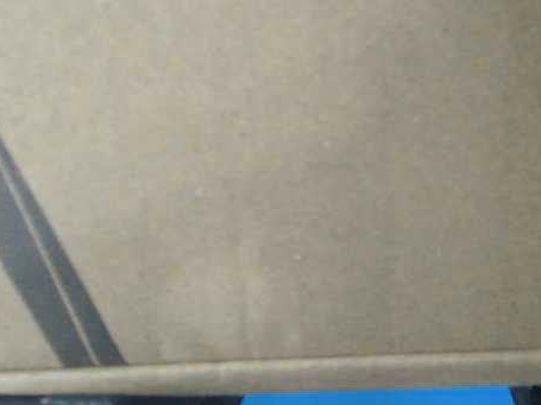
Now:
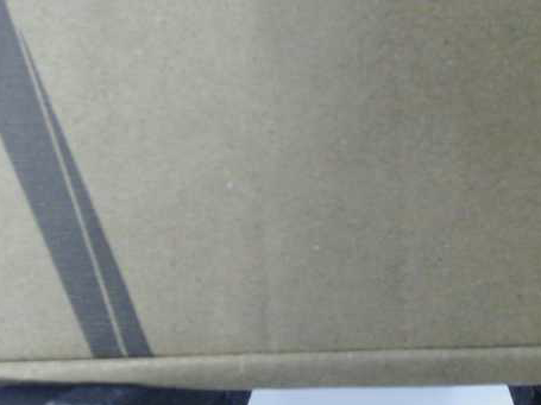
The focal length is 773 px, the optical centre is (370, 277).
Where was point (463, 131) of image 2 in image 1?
moved
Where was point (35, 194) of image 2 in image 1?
out of view
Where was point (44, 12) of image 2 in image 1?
out of view
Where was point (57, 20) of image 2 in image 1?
out of view
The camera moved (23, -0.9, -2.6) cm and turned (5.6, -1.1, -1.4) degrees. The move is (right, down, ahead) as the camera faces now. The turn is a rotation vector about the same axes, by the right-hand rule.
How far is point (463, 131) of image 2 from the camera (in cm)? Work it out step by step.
In image 1: it moved, so can't triangulate
Depth: about 8.4 cm
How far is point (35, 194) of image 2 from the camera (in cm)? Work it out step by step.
In image 1: out of view, so can't triangulate
Depth: about 8.9 cm
